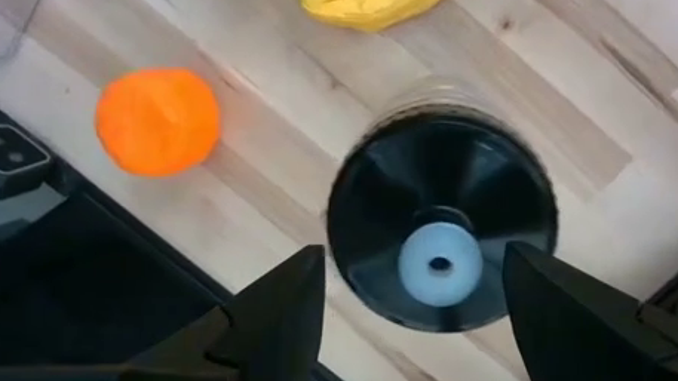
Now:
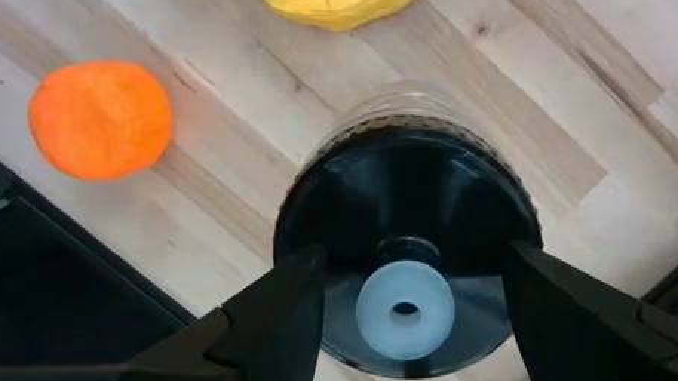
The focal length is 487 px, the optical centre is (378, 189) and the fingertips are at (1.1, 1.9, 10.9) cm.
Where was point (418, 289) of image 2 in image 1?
[452, 246]
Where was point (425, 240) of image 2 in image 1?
[456, 209]
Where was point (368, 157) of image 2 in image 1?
[404, 142]
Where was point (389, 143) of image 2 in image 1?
[422, 128]
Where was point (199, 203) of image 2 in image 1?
[244, 196]
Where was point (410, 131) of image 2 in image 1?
[440, 116]
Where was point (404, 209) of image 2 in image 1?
[436, 186]
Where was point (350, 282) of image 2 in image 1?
[392, 244]
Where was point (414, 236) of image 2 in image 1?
[446, 206]
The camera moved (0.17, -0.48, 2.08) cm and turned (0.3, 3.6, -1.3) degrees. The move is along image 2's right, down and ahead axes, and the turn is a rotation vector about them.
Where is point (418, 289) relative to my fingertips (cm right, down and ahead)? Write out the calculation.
Match in image 1: (452, 246)
Lens distortion: small
Corrected for the turn = (452, 246) rotated by (-0.3, -3.6, 1.3) degrees = (420, 249)
Disparity in y = 249 - 289 = -40 px
Pixels from centre = 249 - 189 = 60 px
Depth = (focal length * move down - pixels from centre * move ahead) / disparity = (487 * (-0.48) - 60 * 2.08) / (-40) = (-233.76 - 124.8) / (-40) = -358.56 / (-40) = 9.0 cm
Right of the camera = (x - centre x) * depth / focal length = (418 - 378) * 9.0 / 487 = 0.7 cm
Down from the camera = (y - centre y) * depth / focal length = (289 - 189) * 9.0 / 487 = 1.8 cm
From the fingertips = (right, down, depth) - fingertips = (0.7, 1.8, 9.0) - (1.1, 1.9, 10.9) = (-0.4, -0.1, -1.9) cm
Would closing now pinch that exact spot? yes
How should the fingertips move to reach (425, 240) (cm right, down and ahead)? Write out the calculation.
Match in image 1: (456, 209)
Lens distortion: small
Corrected for the turn = (456, 209) rotated by (-0.3, -3.6, 1.3) degrees = (424, 213)
Disparity in y = 213 - 240 = -27 px
Pixels from centre = 213 - 189 = 24 px
Depth = (focal length * move down - pixels from centre * move ahead) / disparity = (487 * (-0.48) - 24 * 2.08) / (-27) = (-233.76 - 49.92) / (-27) = -283.68 / (-27) = 10.5 cm
Right of the camera = (x - centre x) * depth / focal length = (425 - 378) * 10.5 / 487 = 1.0 cm
Down from the camera = (y - centre y) * depth / focal length = (240 - 189) * 10.5 / 487 = 1.1 cm
From the fingertips = (right, down, depth) - fingertips = (1.0, 1.1, 10.5) - (1.1, 1.9, 10.9) = (-0.1, -0.8, -0.4) cm
Would closing now pinch that exact spot? yes
